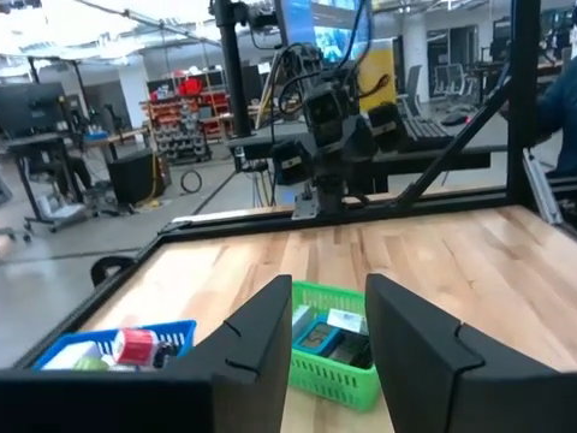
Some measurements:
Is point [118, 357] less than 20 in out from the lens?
yes
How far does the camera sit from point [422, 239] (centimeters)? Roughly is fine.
64 cm
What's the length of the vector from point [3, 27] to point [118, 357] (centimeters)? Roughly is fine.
565 cm
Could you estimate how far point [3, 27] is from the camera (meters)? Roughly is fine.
4.50 m
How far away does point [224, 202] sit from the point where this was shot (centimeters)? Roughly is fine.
384 cm
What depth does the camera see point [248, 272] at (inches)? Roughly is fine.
25 in
